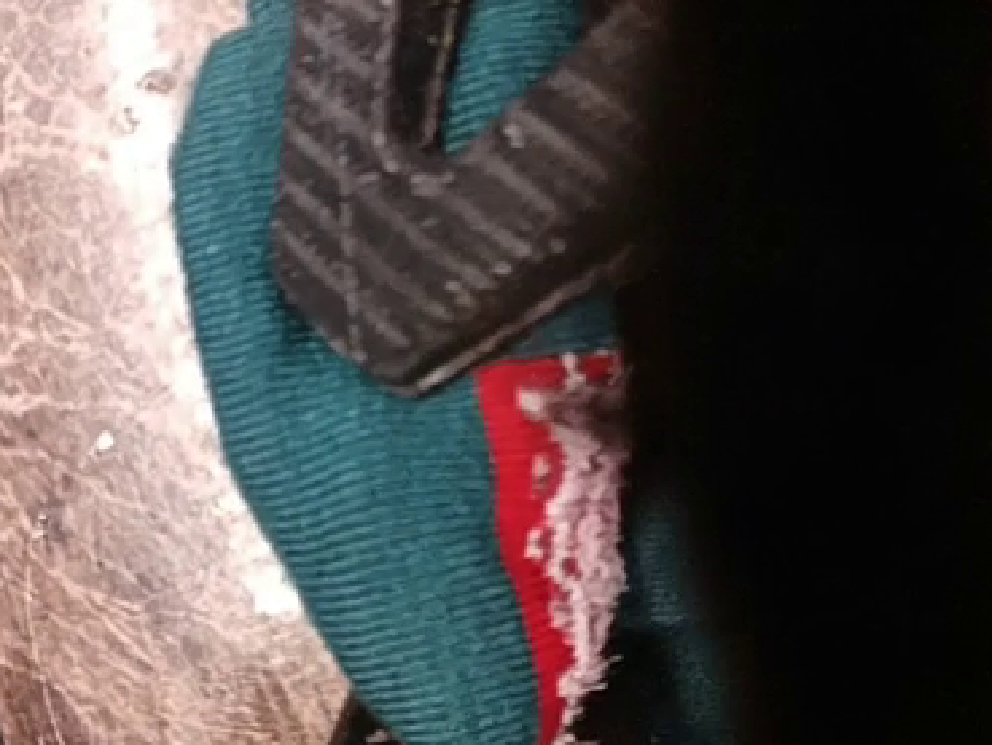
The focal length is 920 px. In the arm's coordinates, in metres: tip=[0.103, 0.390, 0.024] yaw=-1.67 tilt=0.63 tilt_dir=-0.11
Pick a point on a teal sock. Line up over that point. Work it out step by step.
Teal sock: pixel (342, 469)
Spot straight below the gripper: (485, 664)
Offset right in the image ≈ -0.010 m
Offset up in the image ≈ 0.020 m
Image right, in the arm's axes = (cos(yaw), sin(yaw)) = (cos(-1.67), sin(-1.67)) = (-0.099, -0.995)
Image up, in the arm's axes = (-sin(yaw), cos(yaw)) = (0.995, -0.099)
Move = offset right × image right + offset up × image up = -0.010 × (-0.099, -0.995) + 0.020 × (0.995, -0.099) = (0.021, 0.008) m
Target = tip + move = (0.103, 0.390) + (0.021, 0.008) = (0.124, 0.398) m
Length of the move = √(0.021² + 0.008²) = 0.022 m
Lined up before the move (within 0.02 m)? 0.022 ≥ 0.02, so no
